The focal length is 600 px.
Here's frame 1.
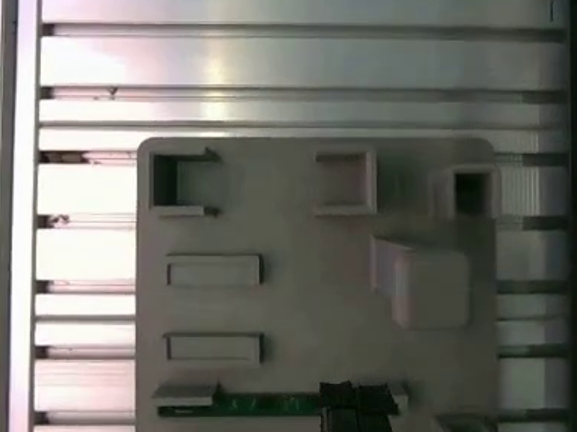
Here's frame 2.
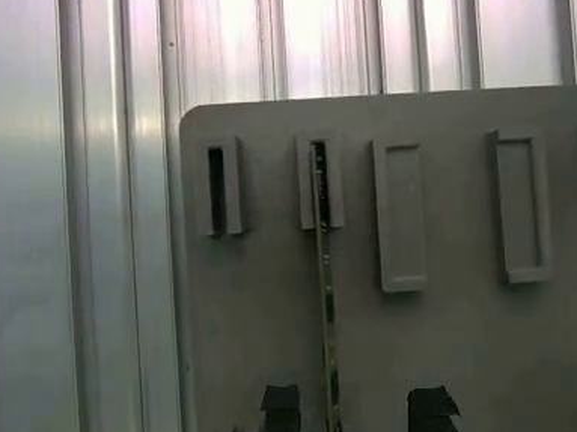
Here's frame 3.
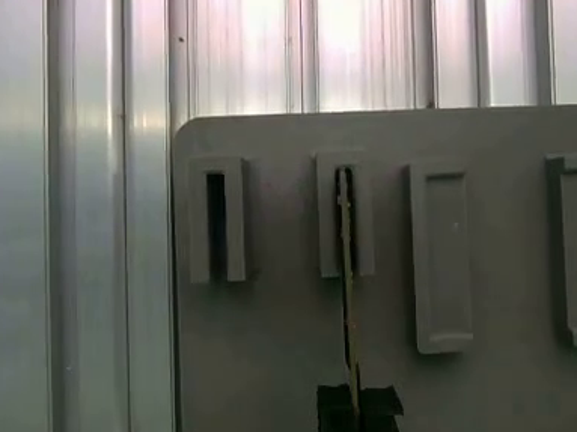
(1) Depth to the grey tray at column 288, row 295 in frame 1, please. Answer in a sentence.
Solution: The grey tray at column 288, row 295 in frame 1 has a depth from the camera of 36.1 cm.
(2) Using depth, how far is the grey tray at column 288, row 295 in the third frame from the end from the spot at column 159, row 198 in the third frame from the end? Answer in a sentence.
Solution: The distance separating the grey tray at column 288, row 295 in the third frame from the end and the spot at column 159, row 198 in the third frame from the end is roughly 9.6 cm.
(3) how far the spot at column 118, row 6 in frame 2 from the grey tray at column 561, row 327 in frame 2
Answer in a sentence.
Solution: Going straight from the spot at column 118, row 6 in frame 2 to the grey tray at column 561, row 327 in frame 2 covers 21.7 cm.
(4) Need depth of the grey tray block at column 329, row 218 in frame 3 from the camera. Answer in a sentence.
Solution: Judging by eye, the grey tray block at column 329, row 218 in frame 3 is 17.8 cm from the camera.
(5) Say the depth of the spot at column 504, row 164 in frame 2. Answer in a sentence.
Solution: The z-distance from the camera to the spot at column 504, row 164 in frame 2 is 22.1 cm.
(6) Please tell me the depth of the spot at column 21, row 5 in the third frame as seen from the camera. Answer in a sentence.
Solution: The distance from the camera to the spot at column 21, row 5 in the third frame is 19.8 cm.
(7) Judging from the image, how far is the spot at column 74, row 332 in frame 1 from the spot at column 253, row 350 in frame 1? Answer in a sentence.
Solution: Measured point to point, the spot at column 74, row 332 in frame 1 and the spot at column 253, row 350 in frame 1 are 11.2 cm apart.
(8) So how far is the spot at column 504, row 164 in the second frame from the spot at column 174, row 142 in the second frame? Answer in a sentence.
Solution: The estimated distance from the spot at column 174, row 142 in the second frame to the spot at column 504, row 164 in the second frame is 13.0 cm.
